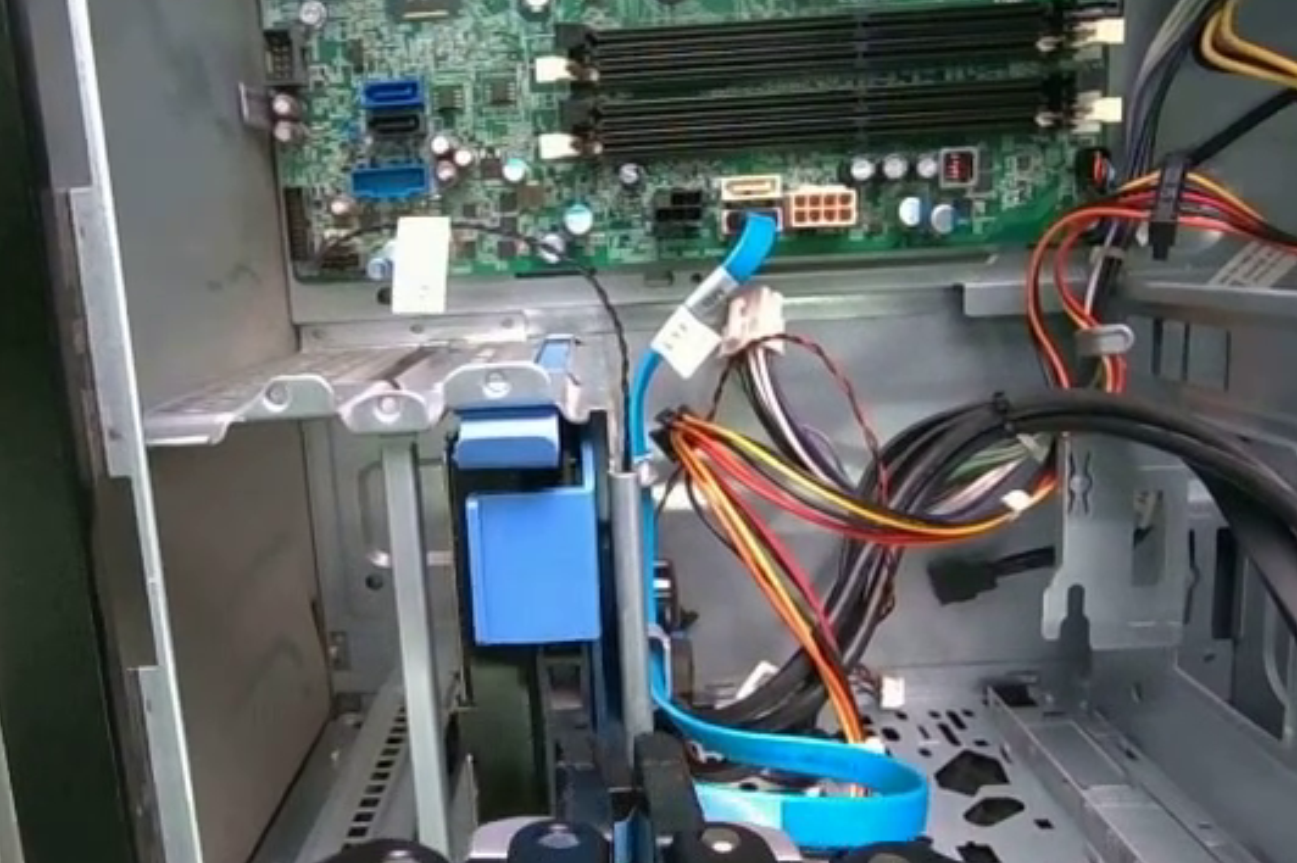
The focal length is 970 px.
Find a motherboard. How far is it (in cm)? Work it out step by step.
Position in the image: (596, 32)
Edge pixels: (266, 42), (1100, 42)
Apparent span = 1100 − 266 = 834 px
True span ≈ 23.3 cm
Distance = focal length × true span / apparent span = 970 × 23.3 / 834 = 27.1 cm
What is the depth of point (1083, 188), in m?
0.282
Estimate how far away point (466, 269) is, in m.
0.293
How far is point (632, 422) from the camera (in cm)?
24.7
